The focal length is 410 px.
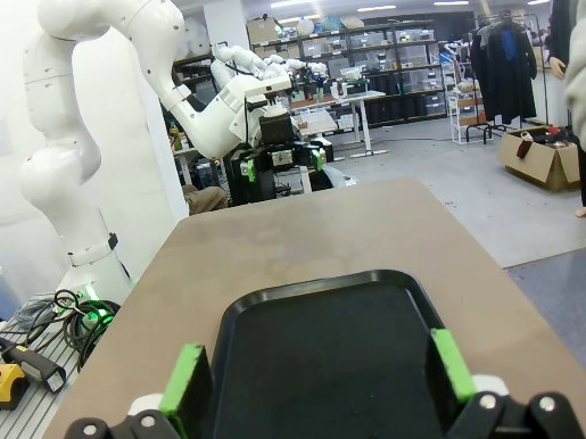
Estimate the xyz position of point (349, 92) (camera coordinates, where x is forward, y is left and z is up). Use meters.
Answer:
(5.320, -0.764, 1.685)

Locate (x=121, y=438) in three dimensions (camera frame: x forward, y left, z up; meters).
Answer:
(0.098, 0.047, -0.061)

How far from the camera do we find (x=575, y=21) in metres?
1.779

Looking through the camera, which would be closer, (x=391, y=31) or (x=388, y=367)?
(x=388, y=367)

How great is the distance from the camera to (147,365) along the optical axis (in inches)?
19.05

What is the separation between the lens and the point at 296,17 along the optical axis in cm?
545.1

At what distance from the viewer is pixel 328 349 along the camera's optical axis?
0.445 meters

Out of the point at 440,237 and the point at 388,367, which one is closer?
the point at 388,367

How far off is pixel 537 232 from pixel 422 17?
14.405 ft

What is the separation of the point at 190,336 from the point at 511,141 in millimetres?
3541

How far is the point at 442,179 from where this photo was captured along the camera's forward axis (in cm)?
366.0

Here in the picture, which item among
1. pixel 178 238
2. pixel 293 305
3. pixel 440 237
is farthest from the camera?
pixel 178 238

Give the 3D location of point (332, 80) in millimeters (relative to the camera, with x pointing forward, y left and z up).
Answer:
(5369, -545, 1875)

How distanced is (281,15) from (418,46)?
2032 mm

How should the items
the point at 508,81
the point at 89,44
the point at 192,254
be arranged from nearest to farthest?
the point at 192,254 < the point at 89,44 < the point at 508,81

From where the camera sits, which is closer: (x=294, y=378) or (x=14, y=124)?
(x=294, y=378)

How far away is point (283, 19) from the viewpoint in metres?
5.456

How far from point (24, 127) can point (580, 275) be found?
9.960 ft

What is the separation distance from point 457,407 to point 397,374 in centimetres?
29.6

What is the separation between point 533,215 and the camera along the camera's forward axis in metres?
2.567

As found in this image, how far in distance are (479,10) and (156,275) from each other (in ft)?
21.787

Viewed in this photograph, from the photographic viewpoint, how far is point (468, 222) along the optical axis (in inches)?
107.95

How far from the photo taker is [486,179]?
11.206 ft
